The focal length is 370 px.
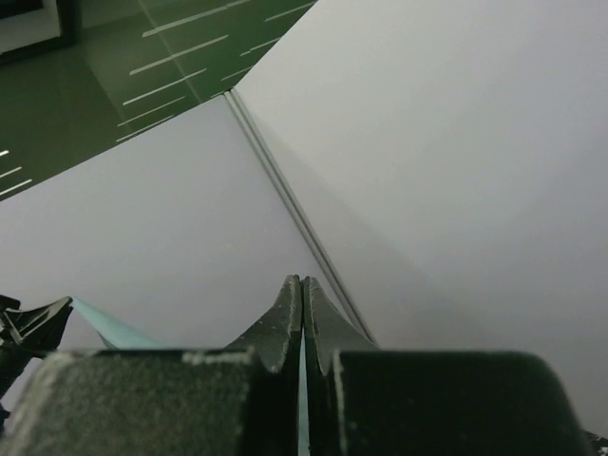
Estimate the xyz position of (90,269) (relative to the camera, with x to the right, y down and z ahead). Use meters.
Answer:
(-0.497, 0.085, 0.845)

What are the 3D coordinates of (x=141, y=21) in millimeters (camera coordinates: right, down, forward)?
(-978, -1236, 2158)

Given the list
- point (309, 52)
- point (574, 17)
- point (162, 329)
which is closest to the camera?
point (574, 17)

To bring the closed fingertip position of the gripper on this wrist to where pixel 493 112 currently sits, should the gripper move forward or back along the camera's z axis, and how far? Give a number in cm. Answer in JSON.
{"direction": "forward", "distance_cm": 34.4}

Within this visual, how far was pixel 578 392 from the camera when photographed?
2.180ft

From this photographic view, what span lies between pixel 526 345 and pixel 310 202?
585 mm

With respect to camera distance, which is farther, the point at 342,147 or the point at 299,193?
the point at 299,193

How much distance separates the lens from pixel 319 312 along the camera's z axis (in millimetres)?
101

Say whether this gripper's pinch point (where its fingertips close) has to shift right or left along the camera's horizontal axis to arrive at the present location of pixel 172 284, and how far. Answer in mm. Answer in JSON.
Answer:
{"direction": "left", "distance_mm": 337}

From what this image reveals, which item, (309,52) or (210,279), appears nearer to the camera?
(309,52)

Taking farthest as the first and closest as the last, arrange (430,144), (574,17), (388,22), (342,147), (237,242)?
1. (237,242)
2. (342,147)
3. (430,144)
4. (388,22)
5. (574,17)

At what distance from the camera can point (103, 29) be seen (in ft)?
6.80

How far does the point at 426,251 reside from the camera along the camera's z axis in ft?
2.49

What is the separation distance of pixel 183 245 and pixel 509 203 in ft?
2.41

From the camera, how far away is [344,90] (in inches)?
26.50

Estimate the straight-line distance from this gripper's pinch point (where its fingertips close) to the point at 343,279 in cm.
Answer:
97.7

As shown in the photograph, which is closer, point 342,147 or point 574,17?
point 574,17

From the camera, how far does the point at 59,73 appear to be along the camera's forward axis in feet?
6.78

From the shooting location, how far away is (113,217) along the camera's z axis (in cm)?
87.0

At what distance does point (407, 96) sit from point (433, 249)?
1.008ft

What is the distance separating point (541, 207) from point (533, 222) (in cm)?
3.2

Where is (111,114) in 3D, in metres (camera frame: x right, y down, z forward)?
(-1.246, -0.747, 2.342)

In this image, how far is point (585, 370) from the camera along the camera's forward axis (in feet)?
2.04

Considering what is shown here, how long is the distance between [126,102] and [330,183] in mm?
2033

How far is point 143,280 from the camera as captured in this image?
2.945 ft

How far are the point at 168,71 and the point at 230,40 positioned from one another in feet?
1.51

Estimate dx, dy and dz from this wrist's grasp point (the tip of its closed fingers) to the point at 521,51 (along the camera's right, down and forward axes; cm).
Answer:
(24.9, -22.9, 27.8)
